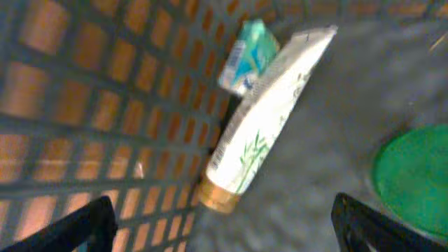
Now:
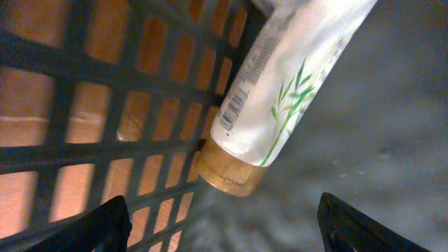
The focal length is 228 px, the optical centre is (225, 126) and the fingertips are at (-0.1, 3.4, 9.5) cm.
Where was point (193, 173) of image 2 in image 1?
[195, 199]
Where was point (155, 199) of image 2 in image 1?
[170, 214]
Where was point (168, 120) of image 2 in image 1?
[180, 165]
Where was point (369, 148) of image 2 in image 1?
[305, 183]
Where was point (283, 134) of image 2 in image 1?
[249, 174]
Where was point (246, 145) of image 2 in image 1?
[226, 181]
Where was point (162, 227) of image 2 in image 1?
[173, 235]
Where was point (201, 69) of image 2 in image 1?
[200, 135]
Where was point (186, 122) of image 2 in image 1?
[191, 166]
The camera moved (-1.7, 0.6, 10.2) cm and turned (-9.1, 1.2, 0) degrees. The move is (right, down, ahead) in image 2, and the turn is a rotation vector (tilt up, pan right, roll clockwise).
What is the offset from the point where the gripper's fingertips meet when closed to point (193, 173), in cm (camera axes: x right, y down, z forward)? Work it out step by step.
Same point in image 1: (195, 199)
Lens distortion: small
With the camera's turn undone = (195, 199) rotated by (9.1, -1.2, 0) degrees = (191, 161)
Parallax in y = 161 - 173 = -12 px
Pixels from centre = 161 - 126 = 35 px
Depth = (focal length * move down - pixels from centre * move ahead) / parallax = (228 * 0.6 - 35 * 10.2) / (-12) = (136.8 - 357) / (-12) = -220.2 / (-12) = 18.3 cm
Right of the camera = (x - centre x) * depth / focal length = (193 - 225) * 18.3 / 228 = -2.6 cm
Down from the camera = (y - centre y) * depth / focal length = (173 - 126) * 18.3 / 228 = 3.8 cm
Offset = (right, down, depth) - fingertips = (-2.6, 3.8, 18.3) - (-0.1, 3.4, 9.5) = (-2.5, 0.4, 8.8) cm
Between the fingers? no
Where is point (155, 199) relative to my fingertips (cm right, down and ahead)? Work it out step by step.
Same point in image 1: (170, 214)
Lens distortion: small
With the camera's turn undone = (170, 214) rotated by (9.1, -1.2, 0) degrees = (168, 175)
Parallax in y = 175 - 199 = -24 px
Pixels from centre = 175 - 126 = 49 px
Depth = (focal length * move down - pixels from centre * move ahead) / parallax = (228 * 0.6 - 49 * 10.2) / (-24) = (136.8 - 499.8) / (-24) = -363 / (-24) = 15.1 cm
Right of the camera = (x - centre x) * depth / focal length = (155 - 225) * 15.1 / 228 = -4.6 cm
Down from the camera = (y - centre y) * depth / focal length = (199 - 126) * 15.1 / 228 = 4.8 cm
Offset = (right, down, depth) - fingertips = (-4.6, 4.8, 15.1) - (-0.1, 3.4, 9.5) = (-4.5, 1.4, 5.6) cm
Between the fingers? no
